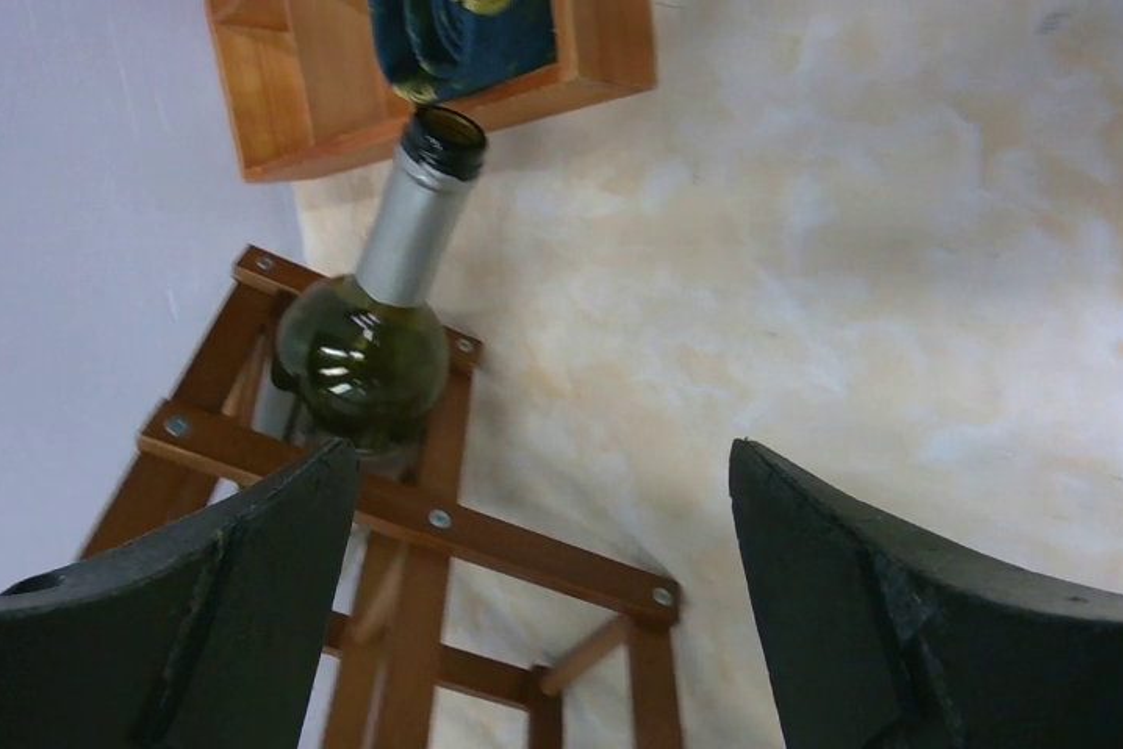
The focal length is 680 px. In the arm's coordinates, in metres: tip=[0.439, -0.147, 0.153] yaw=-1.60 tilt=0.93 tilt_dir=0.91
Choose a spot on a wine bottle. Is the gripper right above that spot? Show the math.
Wine bottle: at (366, 363)
Going straight down, the gripper lands at: (821, 337)
Offset right in the image ≈ -0.133 m
Offset up in the image ≈ -0.021 m
Image right, in the arm's axes = (cos(yaw), sin(yaw)) = (cos(-1.60), sin(-1.60)) = (-0.029, -1.000)
Image up, in the arm's axes = (-sin(yaw), cos(yaw)) = (1.000, -0.029)
Move = offset right × image right + offset up × image up = -0.133 × (-0.029, -1.000) + (-0.021) × (1.000, -0.029) = (-0.017, 0.134) m
New position = tip + move = (0.439, -0.147) + (-0.017, 0.134) = (0.422, -0.013) m
Distance to move = √((-0.017)² + 0.134²) = 0.135 m
Lined up (within 0.02 m)? 0.135 ≥ 0.02, so no
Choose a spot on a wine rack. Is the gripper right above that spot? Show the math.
Wine rack: at (493, 538)
Going straight down, the gripper lands at: (821, 337)
Offset right in the image ≈ -0.087 m
Offset up in the image ≈ -0.092 m
Image right, in the arm's axes = (cos(yaw), sin(yaw)) = (cos(-1.60), sin(-1.60)) = (-0.029, -1.000)
Image up, in the arm's axes = (-sin(yaw), cos(yaw)) = (1.000, -0.029)
Move = offset right × image right + offset up × image up = -0.087 × (-0.029, -1.000) + (-0.092) × (1.000, -0.029) = (-0.089, 0.090) m
New position = tip + move = (0.439, -0.147) + (-0.089, 0.090) = (0.350, -0.057) m
Distance to move = √((-0.089)² + 0.090²) = 0.127 m
Lined up (within 0.02 m)? 0.127 ≥ 0.02, so no
